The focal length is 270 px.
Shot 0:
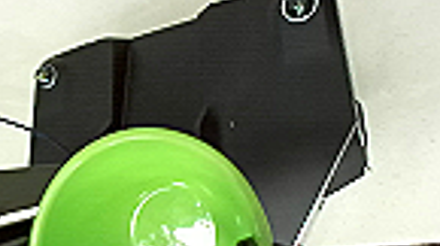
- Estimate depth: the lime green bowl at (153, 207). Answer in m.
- 0.173 metres.
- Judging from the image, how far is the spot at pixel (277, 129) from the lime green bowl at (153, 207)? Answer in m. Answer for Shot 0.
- 0.275 metres.
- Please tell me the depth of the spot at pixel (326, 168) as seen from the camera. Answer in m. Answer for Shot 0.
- 0.377 metres.
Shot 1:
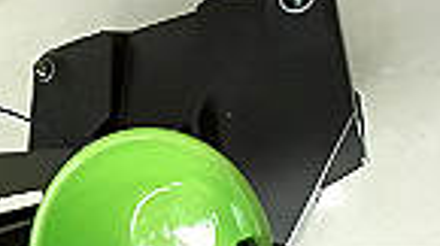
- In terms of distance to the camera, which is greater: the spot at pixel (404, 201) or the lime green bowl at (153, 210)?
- The spot at pixel (404, 201).
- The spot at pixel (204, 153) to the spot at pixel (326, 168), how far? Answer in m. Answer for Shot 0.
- 0.292 metres.
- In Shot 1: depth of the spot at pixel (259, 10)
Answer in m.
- 0.454 metres.
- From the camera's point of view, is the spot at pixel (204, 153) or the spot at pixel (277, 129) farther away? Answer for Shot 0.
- The spot at pixel (277, 129).
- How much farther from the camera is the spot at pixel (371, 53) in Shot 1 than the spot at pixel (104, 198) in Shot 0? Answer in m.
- 0.489 metres.
